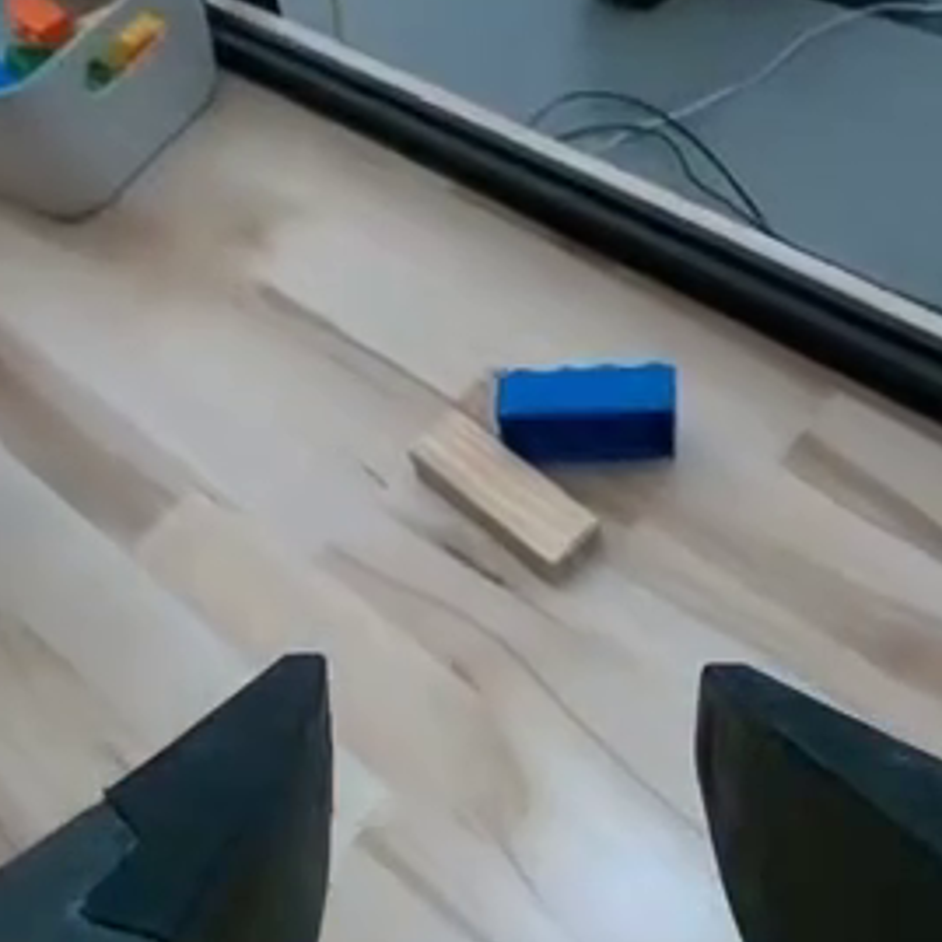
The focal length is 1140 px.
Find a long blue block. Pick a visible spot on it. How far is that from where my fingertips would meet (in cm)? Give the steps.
Where the fingertips would meet: pixel (520, 706), depth ~ 10.9 cm
Long blue block: pixel (579, 414), depth ~ 40.4 cm
Ahead = object depth - fingertip depth = 40.4 - 10.9 = 29.5 cm
Right of the fingertips ~ 5.0 cm
Down from the fingertips ~ -5.3 cm
Total distance = sqrt(ahead**2 + right**2 + down**2) = sqrt(29.5**2 + 5.0**2 + (-5.3)**2) = 30.4 cm
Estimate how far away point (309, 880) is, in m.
0.09
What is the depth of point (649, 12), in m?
1.92
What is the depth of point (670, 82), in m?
1.81
